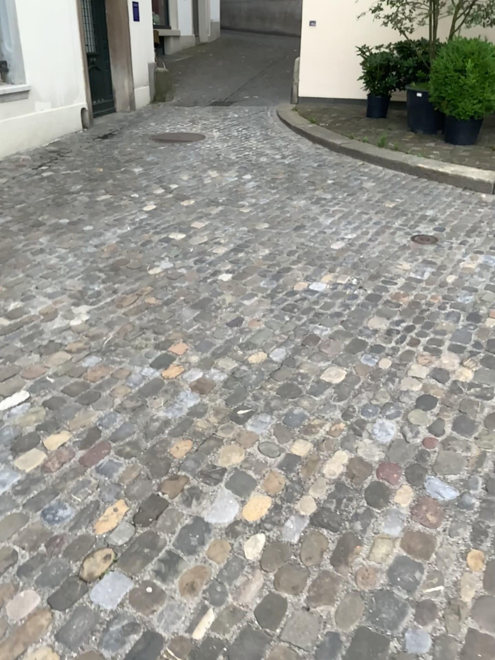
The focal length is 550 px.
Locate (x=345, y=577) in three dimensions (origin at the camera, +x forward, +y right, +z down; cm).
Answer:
(156, 28, 72)

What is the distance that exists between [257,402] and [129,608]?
97 cm

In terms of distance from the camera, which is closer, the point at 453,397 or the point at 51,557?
the point at 51,557

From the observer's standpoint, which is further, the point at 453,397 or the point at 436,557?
the point at 453,397

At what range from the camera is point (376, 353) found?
260 centimetres

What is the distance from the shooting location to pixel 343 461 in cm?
197

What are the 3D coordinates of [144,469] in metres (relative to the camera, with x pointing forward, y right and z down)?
(1.93, -0.36, 0.51)

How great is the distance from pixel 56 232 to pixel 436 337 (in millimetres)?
2730

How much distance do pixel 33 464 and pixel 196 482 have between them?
584 mm

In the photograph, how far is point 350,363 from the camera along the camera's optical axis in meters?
2.53

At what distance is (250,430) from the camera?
6.97 feet

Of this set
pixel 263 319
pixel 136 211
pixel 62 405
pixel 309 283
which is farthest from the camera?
pixel 136 211

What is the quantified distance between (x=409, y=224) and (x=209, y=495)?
2.99 m

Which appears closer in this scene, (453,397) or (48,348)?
(453,397)

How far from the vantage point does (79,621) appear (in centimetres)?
145

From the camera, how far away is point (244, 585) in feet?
5.06

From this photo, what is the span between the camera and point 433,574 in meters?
1.57

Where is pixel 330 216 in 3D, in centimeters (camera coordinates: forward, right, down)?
(427, 65, -82)

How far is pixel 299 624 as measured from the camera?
1.43 meters

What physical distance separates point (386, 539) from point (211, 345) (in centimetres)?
125

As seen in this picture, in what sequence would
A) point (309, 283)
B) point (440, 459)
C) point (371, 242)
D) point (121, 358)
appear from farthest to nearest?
1. point (371, 242)
2. point (309, 283)
3. point (121, 358)
4. point (440, 459)

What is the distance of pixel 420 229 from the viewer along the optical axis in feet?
13.3

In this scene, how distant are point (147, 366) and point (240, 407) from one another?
1.66 ft
